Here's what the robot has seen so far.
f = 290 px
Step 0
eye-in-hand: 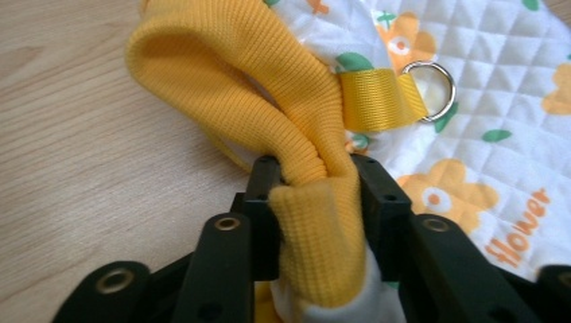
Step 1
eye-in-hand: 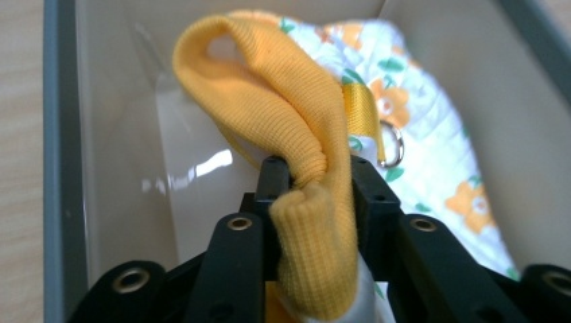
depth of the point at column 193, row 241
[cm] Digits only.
16.3
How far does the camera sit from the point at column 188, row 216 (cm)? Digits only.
16.7
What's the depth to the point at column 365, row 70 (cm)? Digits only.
15.9
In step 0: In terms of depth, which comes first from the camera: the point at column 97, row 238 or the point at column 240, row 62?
point at column 240, row 62
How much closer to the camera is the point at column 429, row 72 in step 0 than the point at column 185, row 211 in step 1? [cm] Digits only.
3.7
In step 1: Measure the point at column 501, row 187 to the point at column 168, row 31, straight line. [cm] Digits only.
20.6
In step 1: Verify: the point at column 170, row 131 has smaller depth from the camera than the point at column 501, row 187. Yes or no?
No.
